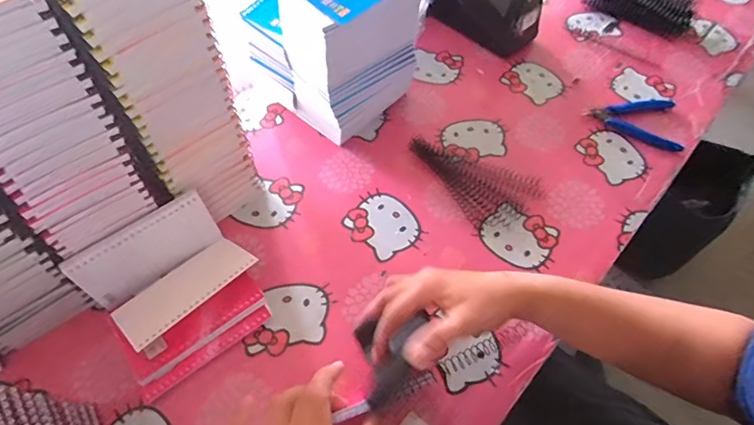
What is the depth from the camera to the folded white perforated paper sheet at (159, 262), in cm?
44.8
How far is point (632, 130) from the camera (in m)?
0.59
